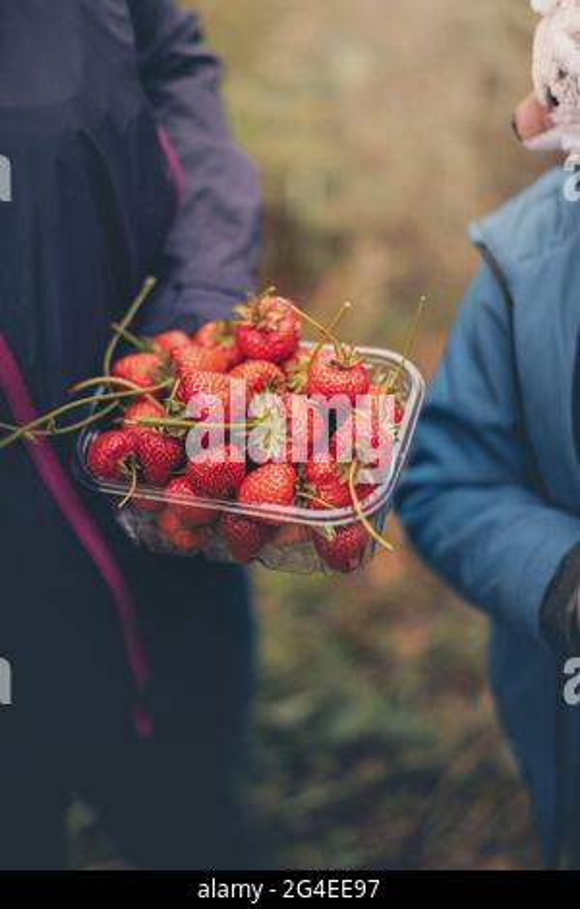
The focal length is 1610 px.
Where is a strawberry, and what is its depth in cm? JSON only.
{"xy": [285, 428], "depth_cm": 87.1}
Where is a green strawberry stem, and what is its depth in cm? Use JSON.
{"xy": [186, 424], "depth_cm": 86.5}
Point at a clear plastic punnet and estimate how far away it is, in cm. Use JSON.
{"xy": [285, 521], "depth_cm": 85.3}
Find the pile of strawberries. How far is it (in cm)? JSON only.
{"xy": [227, 461], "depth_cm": 86.2}
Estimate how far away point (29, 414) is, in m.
0.924
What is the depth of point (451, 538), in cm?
105.3
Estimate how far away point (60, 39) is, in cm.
91.1
